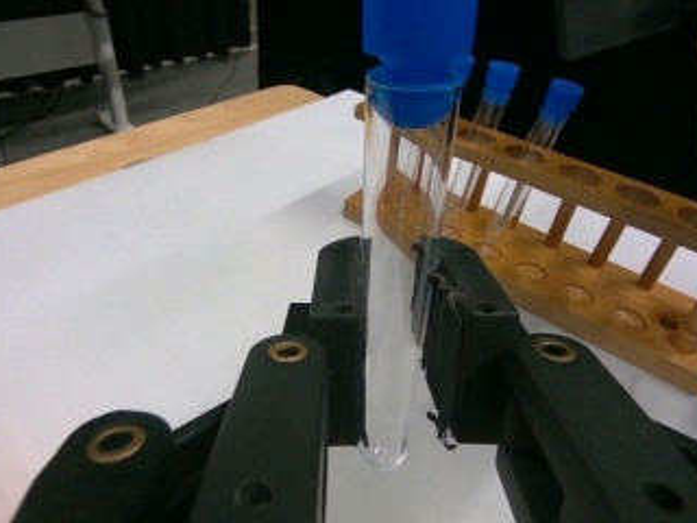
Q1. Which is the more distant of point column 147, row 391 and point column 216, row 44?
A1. point column 216, row 44

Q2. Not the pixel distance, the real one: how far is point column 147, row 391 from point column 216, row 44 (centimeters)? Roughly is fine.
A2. 237 centimetres

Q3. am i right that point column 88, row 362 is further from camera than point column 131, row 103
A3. no

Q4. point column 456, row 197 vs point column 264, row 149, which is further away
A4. point column 264, row 149

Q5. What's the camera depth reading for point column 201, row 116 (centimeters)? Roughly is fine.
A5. 50 centimetres

